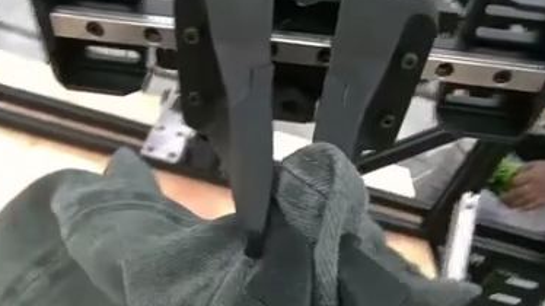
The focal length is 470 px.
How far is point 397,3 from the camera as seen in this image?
0.146m

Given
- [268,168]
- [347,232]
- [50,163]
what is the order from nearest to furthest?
[347,232]
[268,168]
[50,163]

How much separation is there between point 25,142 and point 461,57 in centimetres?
54.4

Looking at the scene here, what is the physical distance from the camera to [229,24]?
14.4 cm

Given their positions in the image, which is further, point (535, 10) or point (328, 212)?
point (535, 10)

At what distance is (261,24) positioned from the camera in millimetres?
144

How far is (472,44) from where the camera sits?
0.174 m

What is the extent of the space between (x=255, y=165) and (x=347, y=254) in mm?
41

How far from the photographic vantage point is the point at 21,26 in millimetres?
2265

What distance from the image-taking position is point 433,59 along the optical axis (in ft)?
0.560

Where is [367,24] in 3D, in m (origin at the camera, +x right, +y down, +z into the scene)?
(0.029, -0.039, 0.145)

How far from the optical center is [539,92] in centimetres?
17.4

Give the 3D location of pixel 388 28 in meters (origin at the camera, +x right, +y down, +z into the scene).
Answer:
(0.035, -0.038, 0.144)

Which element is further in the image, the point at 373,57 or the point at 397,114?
the point at 397,114

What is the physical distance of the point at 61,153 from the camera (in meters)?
0.573

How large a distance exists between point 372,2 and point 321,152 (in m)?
0.061

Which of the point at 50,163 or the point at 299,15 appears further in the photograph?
the point at 50,163

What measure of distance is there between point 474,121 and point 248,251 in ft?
0.360

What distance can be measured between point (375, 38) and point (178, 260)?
8.6cm

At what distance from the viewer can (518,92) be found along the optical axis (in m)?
0.178

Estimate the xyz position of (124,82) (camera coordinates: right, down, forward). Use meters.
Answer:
(-0.056, -0.027, 0.179)

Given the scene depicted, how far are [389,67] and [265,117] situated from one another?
0.051 m

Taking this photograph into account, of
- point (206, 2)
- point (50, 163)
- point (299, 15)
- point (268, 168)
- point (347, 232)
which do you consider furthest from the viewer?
point (50, 163)
